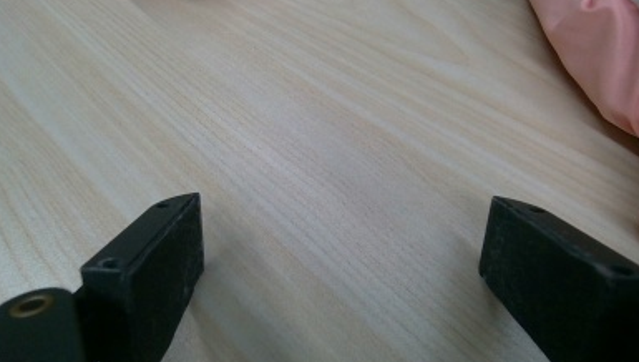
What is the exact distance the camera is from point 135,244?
62 mm

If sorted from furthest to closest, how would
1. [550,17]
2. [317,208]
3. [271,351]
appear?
[550,17], [317,208], [271,351]

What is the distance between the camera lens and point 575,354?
0.07m

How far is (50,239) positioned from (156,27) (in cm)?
9.7

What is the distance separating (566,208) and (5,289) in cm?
16.8

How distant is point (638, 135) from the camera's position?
0.388ft

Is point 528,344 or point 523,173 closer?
point 528,344

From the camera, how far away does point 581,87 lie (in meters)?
0.13

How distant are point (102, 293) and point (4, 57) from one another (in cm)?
14.5

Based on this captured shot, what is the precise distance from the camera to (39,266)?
10.0cm

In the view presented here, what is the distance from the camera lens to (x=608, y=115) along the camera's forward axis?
123 mm

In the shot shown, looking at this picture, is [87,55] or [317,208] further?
[87,55]

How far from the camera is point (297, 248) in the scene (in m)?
0.10

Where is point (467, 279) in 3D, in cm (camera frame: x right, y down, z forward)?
(4.2, 2.8, 10.2)

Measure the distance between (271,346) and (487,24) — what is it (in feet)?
0.50

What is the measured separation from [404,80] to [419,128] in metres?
0.02

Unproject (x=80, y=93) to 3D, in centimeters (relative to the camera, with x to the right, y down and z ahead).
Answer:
(-9.0, -3.3, 13.3)

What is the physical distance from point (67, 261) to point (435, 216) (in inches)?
4.34

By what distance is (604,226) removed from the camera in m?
0.11

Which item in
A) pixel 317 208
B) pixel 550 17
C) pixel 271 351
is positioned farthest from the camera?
pixel 550 17

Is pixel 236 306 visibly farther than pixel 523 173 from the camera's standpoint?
No

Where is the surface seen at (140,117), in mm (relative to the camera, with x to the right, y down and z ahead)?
(-65, -23, 128)

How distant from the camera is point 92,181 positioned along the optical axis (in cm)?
11.4
